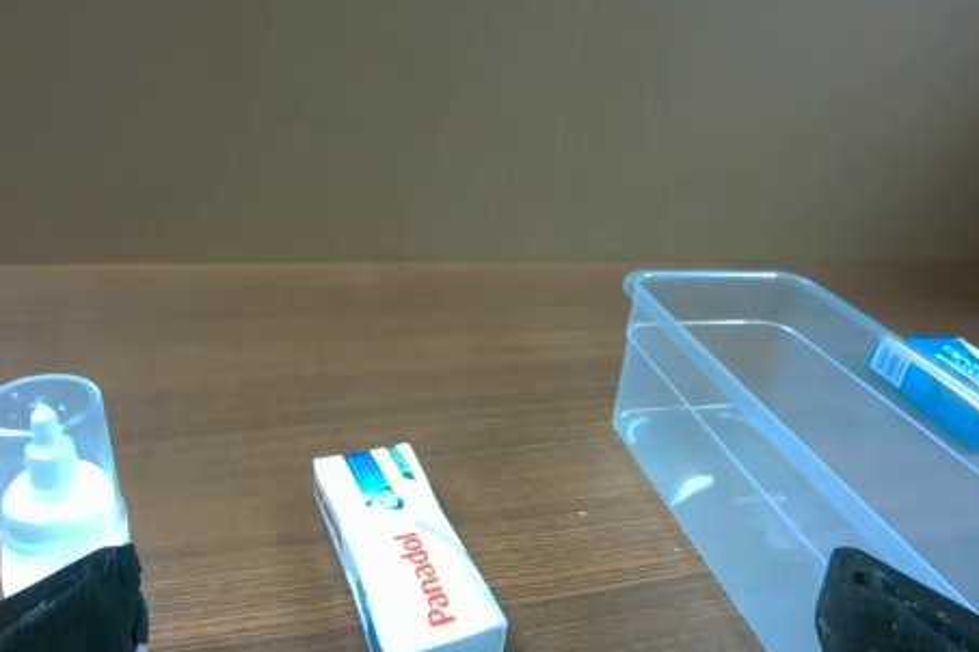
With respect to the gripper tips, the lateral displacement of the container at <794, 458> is 0.122 m to the right.
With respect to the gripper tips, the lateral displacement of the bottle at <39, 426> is 0.117 m to the left.
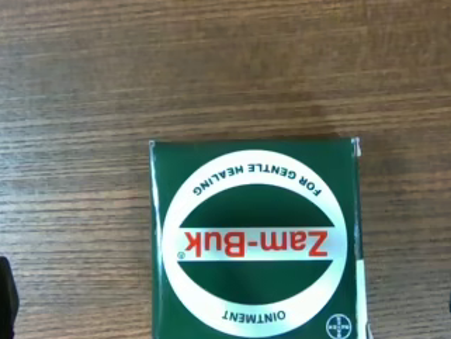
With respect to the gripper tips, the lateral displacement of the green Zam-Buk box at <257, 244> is 0.004 m to the right.
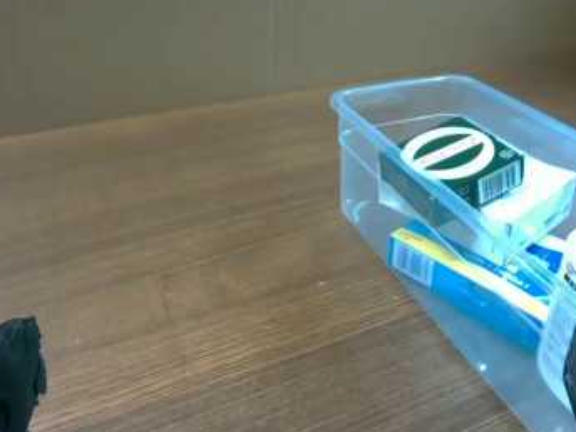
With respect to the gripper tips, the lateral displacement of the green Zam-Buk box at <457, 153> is 0.092 m to the right.
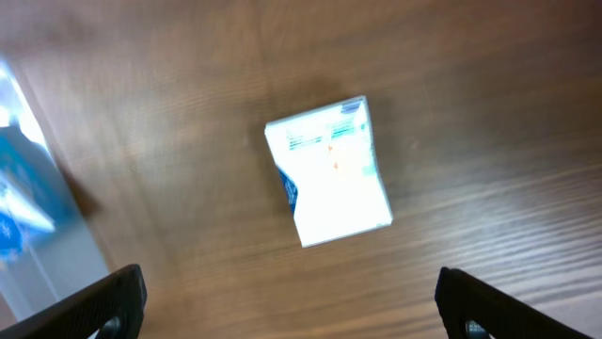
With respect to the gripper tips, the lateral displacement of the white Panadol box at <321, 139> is 0.017 m to the right.
